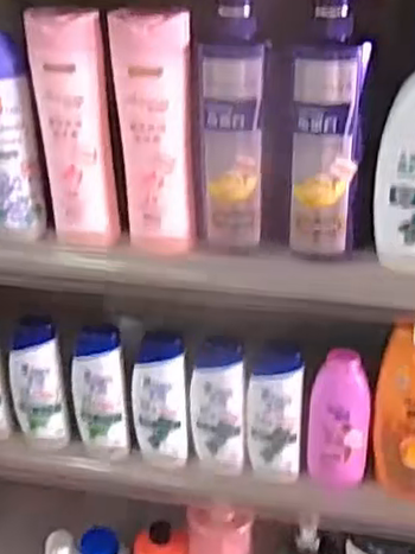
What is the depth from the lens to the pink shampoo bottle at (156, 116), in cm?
69.4
